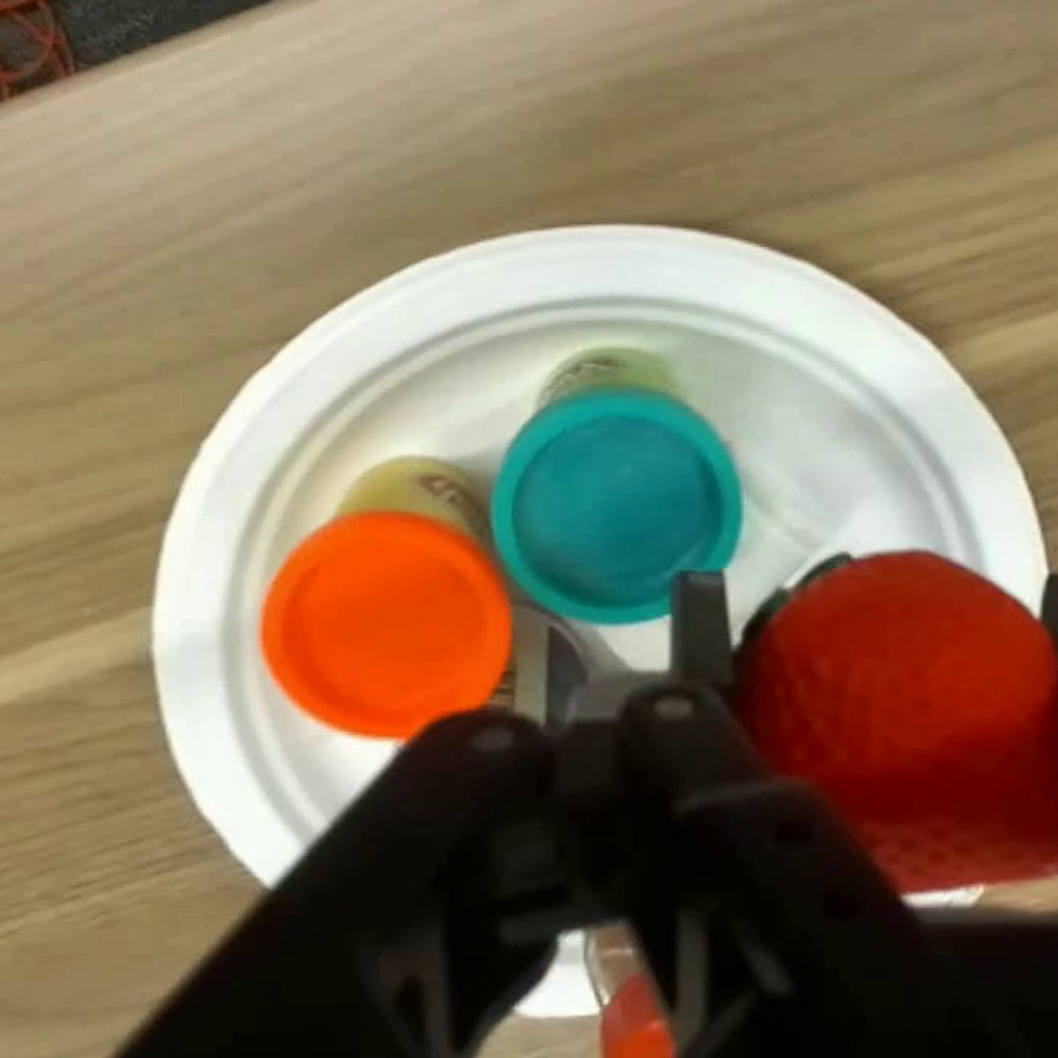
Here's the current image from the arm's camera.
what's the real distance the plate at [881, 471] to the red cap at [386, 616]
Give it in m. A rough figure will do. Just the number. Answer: 0.13
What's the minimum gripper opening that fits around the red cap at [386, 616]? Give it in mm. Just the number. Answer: 50
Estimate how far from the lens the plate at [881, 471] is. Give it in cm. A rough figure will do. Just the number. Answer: 30
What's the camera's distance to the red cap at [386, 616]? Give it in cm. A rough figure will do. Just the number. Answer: 25
